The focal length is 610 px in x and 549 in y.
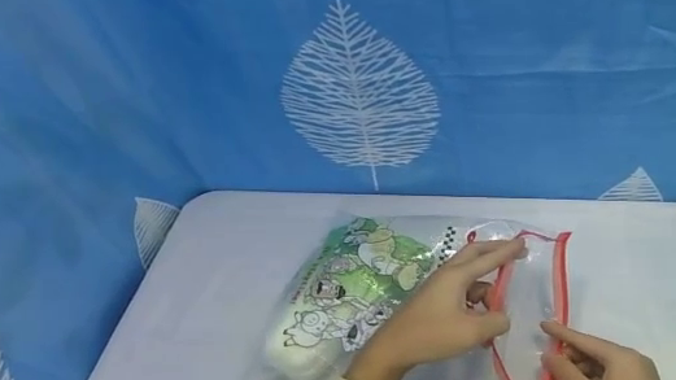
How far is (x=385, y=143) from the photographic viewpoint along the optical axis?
0.688m

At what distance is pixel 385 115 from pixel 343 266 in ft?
0.625

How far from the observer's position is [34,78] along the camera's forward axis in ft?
1.861

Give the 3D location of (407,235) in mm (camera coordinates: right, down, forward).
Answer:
(69, 50, 590)

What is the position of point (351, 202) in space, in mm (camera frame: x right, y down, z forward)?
(17, 17, 725)

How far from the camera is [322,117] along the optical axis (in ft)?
2.198

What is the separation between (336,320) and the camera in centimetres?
54.7

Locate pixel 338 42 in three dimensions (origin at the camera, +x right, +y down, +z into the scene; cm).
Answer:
(0.2, -15.7, 59.8)

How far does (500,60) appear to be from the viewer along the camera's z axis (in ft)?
1.915

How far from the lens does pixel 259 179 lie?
763mm

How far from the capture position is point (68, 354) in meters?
0.613

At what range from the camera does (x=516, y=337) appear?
580 mm

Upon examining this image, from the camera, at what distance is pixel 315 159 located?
0.729 metres
